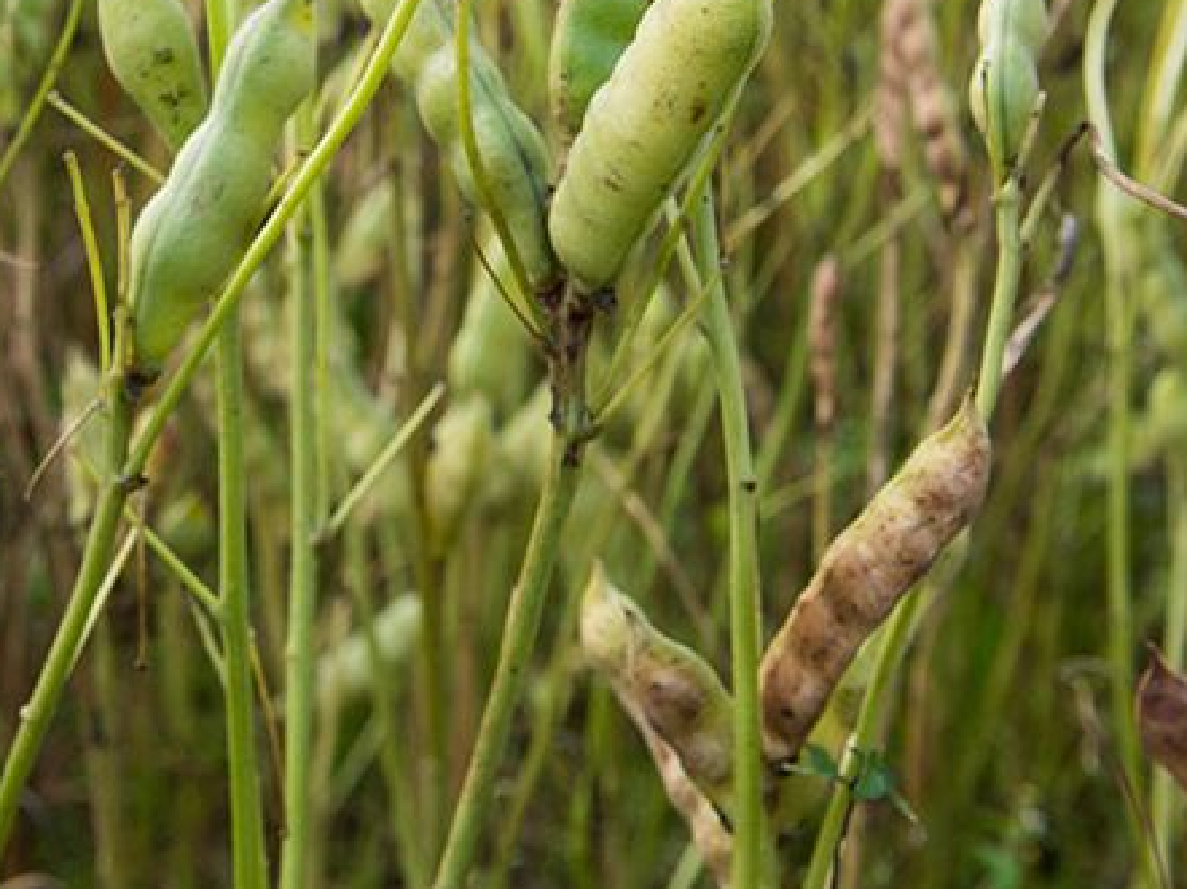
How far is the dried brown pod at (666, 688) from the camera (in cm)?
33.8
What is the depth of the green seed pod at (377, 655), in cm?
50.3
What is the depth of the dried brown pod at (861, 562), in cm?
31.3
